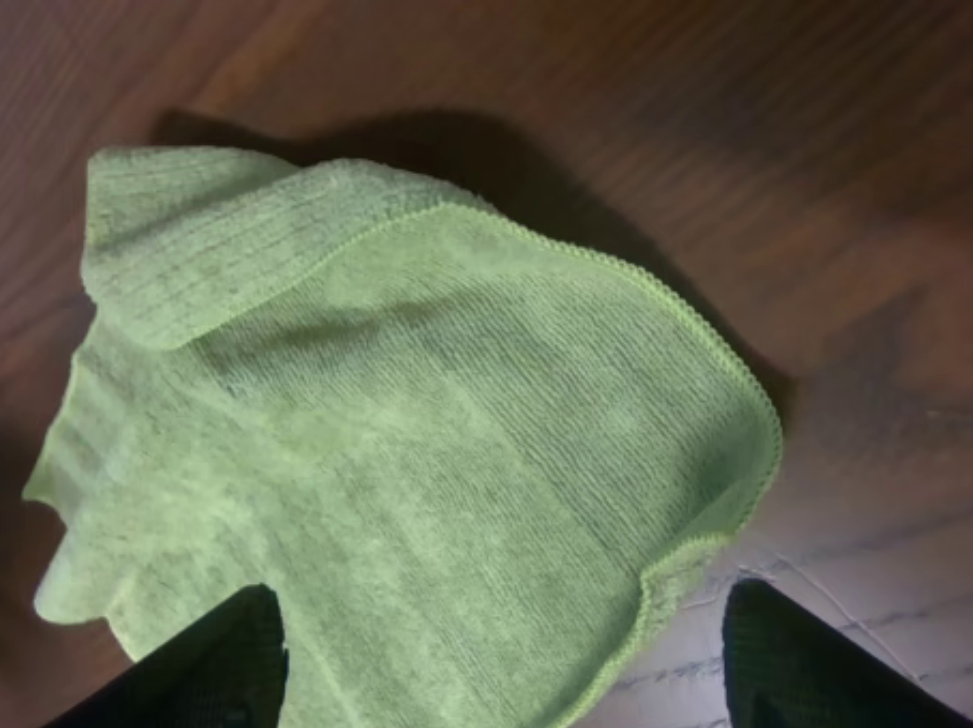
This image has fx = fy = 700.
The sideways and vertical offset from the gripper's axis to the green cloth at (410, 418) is 2.9 centimeters to the left and 3.8 centimeters down.
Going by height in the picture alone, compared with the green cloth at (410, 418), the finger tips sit lower.
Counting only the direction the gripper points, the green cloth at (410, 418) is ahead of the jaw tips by 13.8 centimeters.
